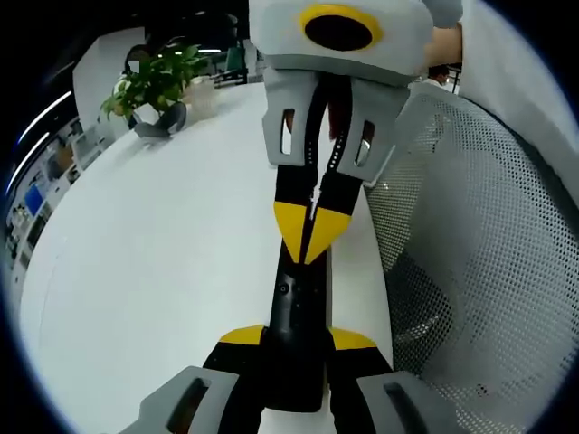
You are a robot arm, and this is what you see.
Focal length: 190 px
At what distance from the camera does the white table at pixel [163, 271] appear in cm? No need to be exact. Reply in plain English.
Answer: Roughly 15 cm.
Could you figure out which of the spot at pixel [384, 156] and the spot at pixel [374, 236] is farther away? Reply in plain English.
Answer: That would be the spot at pixel [374, 236].
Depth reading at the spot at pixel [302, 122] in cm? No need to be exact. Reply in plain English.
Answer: Around 10 cm.
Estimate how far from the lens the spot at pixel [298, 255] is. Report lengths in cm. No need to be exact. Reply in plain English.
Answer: Close to 14 cm.
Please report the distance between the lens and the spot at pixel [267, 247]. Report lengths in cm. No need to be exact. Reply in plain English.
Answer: The camera is 17 cm from the spot at pixel [267, 247].
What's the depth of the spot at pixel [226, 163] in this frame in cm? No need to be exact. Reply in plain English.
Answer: 27 cm or so.
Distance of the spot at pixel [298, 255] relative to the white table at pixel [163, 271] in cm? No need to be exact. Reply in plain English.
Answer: About 14 cm apart.
